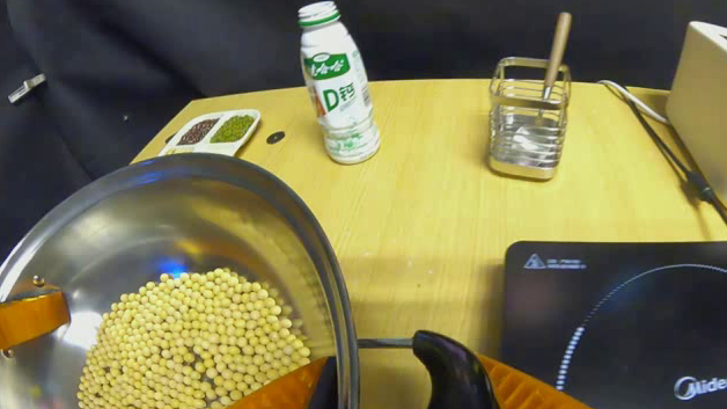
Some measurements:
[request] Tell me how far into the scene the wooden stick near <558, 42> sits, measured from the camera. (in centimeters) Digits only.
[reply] 34.7
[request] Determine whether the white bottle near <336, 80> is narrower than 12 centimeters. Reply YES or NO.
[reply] YES
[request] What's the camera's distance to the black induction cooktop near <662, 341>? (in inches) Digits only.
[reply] 6.9
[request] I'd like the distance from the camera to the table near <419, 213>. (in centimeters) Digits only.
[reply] 36.1
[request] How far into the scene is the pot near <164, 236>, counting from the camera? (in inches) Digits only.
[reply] 8.5
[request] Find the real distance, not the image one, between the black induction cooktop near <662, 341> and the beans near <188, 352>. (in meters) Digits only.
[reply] 0.298
